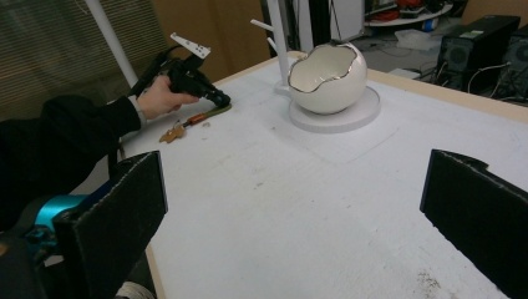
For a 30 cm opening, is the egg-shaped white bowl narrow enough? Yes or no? yes
